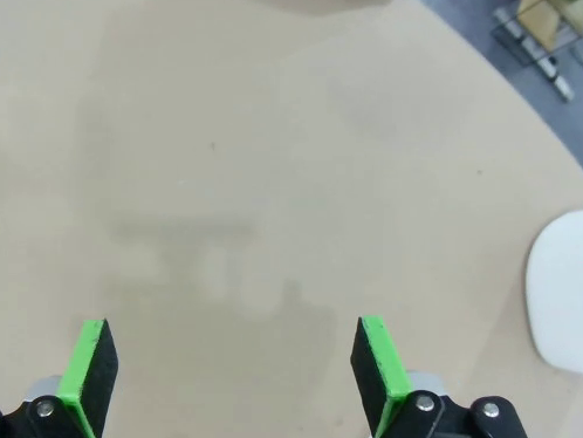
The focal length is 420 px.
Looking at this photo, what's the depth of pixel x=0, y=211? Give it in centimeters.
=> Looks like 21.5 cm.
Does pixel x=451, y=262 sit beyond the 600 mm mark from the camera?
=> No
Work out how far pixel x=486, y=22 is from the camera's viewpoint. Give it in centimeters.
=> It's about 150.6 cm away.
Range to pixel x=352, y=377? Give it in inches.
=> Maybe 10.4 in.
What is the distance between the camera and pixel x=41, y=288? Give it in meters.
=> The camera is 0.219 m from pixel x=41, y=288.
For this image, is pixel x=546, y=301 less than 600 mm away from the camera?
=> Yes
